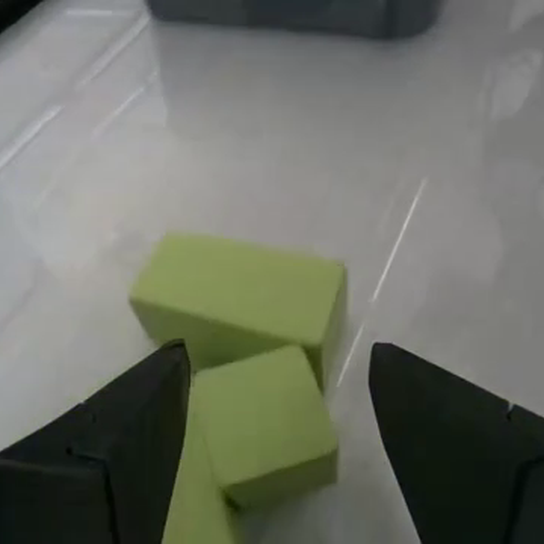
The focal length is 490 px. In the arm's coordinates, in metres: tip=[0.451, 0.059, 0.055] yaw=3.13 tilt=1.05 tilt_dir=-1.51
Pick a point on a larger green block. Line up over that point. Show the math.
Larger green block: at (241, 304)
Spot straight below the gripper: (286, 393)
Error right in the image ≈ -0.011 m
Error up in the image ≈ 0.027 m
Image right, in the arm's axes = (cos(yaw), sin(yaw)) = (cos(3.13), sin(3.13)) = (-1.000, 0.012)
Image up, in the arm's axes = (-sin(yaw), cos(yaw)) = (-0.012, -1.000)
Move = error right × image right + error up × image up = -0.011 × (-1.000, 0.012) + 0.027 × (-0.012, -1.000) = (0.011, -0.027) m
Goal = tip + move = (0.451, 0.059) + (0.011, -0.027) = (0.462, 0.032) m
Distance to move = √(0.011² + (-0.027)²) = 0.029 m
Already lined up (within 0.02 m)? 0.029 ≥ 0.02, so no
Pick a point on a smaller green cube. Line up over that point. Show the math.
Smaller green cube: at (263, 423)
Spot straight below the gripper: (286, 393)
Error right in the image ≈ -0.006 m
Error up in the image ≈ -0.007 m
Image right, in the arm's axes = (cos(yaw), sin(yaw)) = (cos(3.13), sin(3.13)) = (-1.000, 0.012)
Image up, in the arm's axes = (-sin(yaw), cos(yaw)) = (-0.012, -1.000)
Move = error right × image right + error up × image up = -0.006 × (-1.000, 0.012) + (-0.007) × (-0.012, -1.000) = (0.006, 0.007) m
Goal = tip + move = (0.451, 0.059) + (0.006, 0.007) = (0.457, 0.066) m
Distance to move = √(0.006² + 0.007²) = 0.009 m
Already lined up (within 0.02 m)? 0.009 < 0.02, so yes
